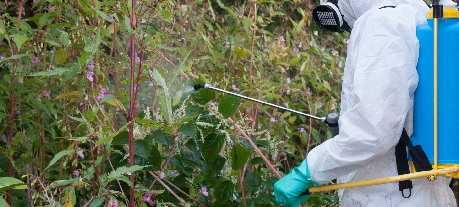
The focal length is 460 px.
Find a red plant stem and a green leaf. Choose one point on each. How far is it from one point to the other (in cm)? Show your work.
Red plant stem: at (256, 149), depth ≈ 158.6 cm
Green leaf: at (163, 97), depth ≈ 115.2 cm
Gap across the image ≈ 30.8 cm
Depth gap = 158.6 - 115.2 = 43.4 cm
Total distance = √(gap across the image² + depth gap²) = √(30.8² + 43.4²) = 53.2 cm
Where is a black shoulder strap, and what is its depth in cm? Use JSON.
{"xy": [403, 161], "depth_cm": 126.1}
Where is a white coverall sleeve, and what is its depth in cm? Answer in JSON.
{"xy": [372, 95], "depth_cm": 118.6}
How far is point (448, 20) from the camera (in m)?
1.164
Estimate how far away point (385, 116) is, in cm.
117.2
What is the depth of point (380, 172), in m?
1.310
